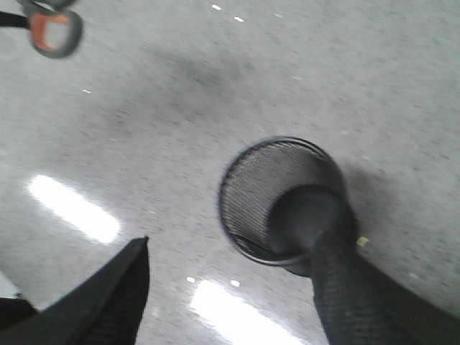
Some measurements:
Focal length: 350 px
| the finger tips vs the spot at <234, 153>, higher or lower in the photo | lower |
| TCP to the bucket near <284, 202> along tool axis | 19 centimetres |
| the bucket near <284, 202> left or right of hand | right |
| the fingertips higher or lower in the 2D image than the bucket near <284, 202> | lower |
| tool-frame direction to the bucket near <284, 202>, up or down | down |
